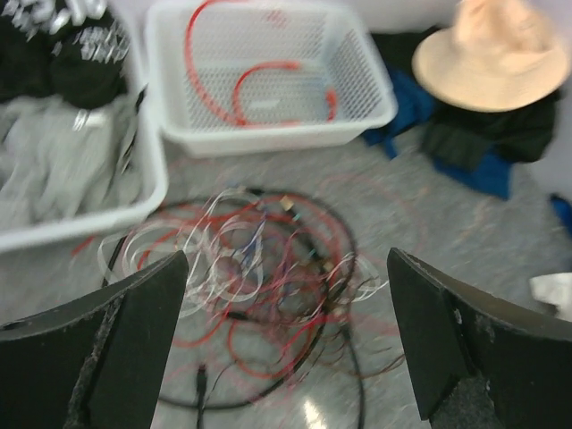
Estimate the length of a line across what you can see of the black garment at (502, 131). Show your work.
Actual size: about 22.6 cm
Edges: (423, 140), (554, 126)
Size in pixels = sqrt((554 - 423)^2 + (140 - 126)^2) = 132 px
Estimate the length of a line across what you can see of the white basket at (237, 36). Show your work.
Actual size: about 35.7 cm
Edges: (150, 81), (383, 64)
Size in pixels = sqrt((383 - 150)^2 + (81 - 64)^2) = 234 px
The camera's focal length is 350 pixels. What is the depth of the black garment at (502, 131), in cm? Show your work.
Depth = focal length * actual size / size in pixels = 350 * 22.6 / 132 = 59.9 cm
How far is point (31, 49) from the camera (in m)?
0.422
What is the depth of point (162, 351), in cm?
12.0
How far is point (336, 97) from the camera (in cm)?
64.2
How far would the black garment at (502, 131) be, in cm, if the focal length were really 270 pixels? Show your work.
Depth = focal length * actual size / size in pixels = 270 * 22.6 / 132 = 46.2 cm
